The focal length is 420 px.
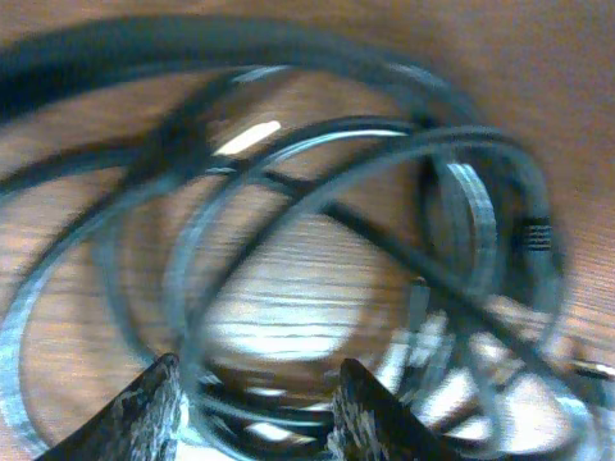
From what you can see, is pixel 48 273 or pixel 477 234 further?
pixel 477 234

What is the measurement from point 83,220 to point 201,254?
0.04 metres

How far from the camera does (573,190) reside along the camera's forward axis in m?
0.17

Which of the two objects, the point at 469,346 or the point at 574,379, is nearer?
the point at 469,346

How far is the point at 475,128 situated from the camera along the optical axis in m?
0.14

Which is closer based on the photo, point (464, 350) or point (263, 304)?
point (263, 304)

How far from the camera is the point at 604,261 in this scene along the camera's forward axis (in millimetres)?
190

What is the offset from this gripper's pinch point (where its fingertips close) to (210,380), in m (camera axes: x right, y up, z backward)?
(-0.024, -0.020, -0.051)

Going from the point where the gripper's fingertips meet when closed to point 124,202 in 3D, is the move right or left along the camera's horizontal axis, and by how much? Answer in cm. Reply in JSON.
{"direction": "left", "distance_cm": 4.3}

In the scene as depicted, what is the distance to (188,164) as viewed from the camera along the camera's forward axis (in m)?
0.12

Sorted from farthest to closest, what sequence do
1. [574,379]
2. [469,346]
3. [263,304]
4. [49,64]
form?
1. [574,379]
2. [469,346]
3. [263,304]
4. [49,64]

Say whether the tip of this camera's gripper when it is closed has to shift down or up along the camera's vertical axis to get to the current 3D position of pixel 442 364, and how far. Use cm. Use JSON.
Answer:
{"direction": "down", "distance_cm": 2.0}

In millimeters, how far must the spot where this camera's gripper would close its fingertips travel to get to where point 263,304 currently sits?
49

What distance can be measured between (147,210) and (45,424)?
8.3cm

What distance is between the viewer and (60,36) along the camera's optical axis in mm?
98

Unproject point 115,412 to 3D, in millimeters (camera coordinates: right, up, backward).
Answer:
(-30, -29, -63)

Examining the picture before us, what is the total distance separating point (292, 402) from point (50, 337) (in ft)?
0.29

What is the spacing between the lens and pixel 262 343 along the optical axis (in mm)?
148

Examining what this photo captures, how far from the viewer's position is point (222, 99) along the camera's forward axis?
0.382ft

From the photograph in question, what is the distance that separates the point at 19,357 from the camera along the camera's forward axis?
122mm

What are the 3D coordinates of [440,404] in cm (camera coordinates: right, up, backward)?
(5.7, -7.6, -18.8)

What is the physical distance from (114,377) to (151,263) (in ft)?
0.14

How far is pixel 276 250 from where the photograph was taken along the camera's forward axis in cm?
13.8

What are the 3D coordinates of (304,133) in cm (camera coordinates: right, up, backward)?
(-0.1, 3.0, -12.8)

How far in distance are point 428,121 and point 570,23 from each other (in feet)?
0.19

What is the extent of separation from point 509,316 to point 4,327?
0.615ft

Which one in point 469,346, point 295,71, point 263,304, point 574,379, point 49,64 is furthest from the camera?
point 574,379
